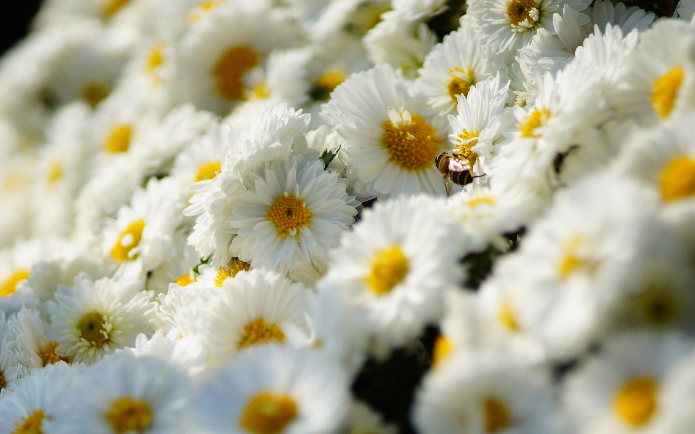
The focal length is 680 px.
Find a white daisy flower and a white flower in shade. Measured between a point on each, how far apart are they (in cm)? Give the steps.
White daisy flower: at (397, 269), depth ≈ 16.8 cm
White flower in shade: at (582, 261), depth ≈ 14.2 cm
Gap in the image plane ≈ 3.7 cm
Depth gap = 16.8 - 14.2 = 2.6 cm
Straight-line distance = √(gap in the image plane² + depth gap²) = √(3.7² + 2.6²) = 4.5 cm
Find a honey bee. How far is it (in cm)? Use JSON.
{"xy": [454, 169], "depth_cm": 20.3}
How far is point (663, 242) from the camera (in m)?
0.14
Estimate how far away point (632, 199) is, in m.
0.14
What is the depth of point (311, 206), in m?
0.21
